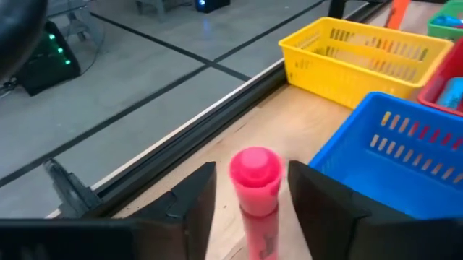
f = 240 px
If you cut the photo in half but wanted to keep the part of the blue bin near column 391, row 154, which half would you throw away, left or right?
Left

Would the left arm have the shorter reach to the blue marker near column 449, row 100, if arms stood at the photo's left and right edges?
No

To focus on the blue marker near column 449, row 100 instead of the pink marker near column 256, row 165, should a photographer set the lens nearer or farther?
Farther

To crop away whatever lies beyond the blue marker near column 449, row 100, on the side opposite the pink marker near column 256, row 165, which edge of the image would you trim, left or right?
Right

